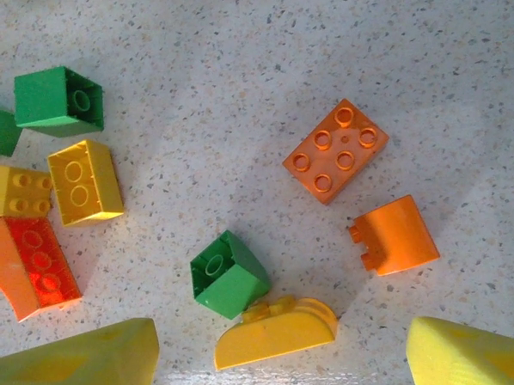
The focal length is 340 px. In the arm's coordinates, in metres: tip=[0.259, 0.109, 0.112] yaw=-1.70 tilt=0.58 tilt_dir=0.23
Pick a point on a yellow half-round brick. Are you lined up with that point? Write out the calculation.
Yellow half-round brick: at (276, 333)
Going straight down, the gripper lands at: (320, 283)
Gap right in the picture ≈ -0.019 m
Gap up in the picture ≈ -0.021 m
Picture right, in the arm's axes = (cos(yaw), sin(yaw)) = (cos(-1.70), sin(-1.70)) = (-0.129, -0.992)
Picture up, in the arm's axes = (-sin(yaw), cos(yaw)) = (0.992, -0.129)
Move = gap right · picture right + gap up · picture up = -0.019 · (-0.129, -0.992) + (-0.021) · (0.992, -0.129) = (-0.018, 0.022) m
Goal = tip + move = (0.259, 0.109) + (-0.018, 0.022) = (0.241, 0.131) m
Distance to move = √((-0.018)² + 0.022²) = 0.028 m
Lined up (within 0.02 m)? 0.028 ≥ 0.02, so no
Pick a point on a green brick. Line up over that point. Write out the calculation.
Green brick: at (228, 275)
Going straight down, the gripper lands at: (320, 283)
Gap right in the picture ≈ -0.044 m
Gap up in the picture ≈ 0.007 m
Picture right, in the arm's axes = (cos(yaw), sin(yaw)) = (cos(-1.70), sin(-1.70)) = (-0.129, -0.992)
Picture up, in the arm's axes = (-sin(yaw), cos(yaw)) = (0.992, -0.129)
Move = gap right · picture right + gap up · picture up = -0.044 · (-0.129, -0.992) + 0.007 · (0.992, -0.129) = (0.013, 0.043) m
Goal = tip + move = (0.259, 0.109) + (0.013, 0.043) = (0.272, 0.152) m
Distance to move = √(0.013² + 0.043²) = 0.045 m
Lined up already (within 0.02 m)? 0.045 ≥ 0.02, so no
